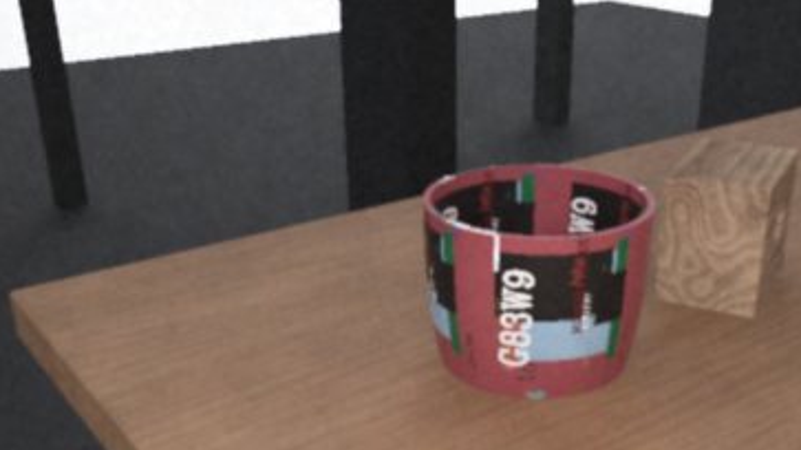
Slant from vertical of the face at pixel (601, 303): 3 deg
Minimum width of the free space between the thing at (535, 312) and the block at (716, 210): 0.04 m
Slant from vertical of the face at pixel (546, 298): 2 deg
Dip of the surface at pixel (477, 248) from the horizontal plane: 90 deg
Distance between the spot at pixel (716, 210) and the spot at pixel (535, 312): 0.14 m
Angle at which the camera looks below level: 20 deg
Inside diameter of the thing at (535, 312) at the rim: 0.10 m
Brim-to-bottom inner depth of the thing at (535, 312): 0.08 m
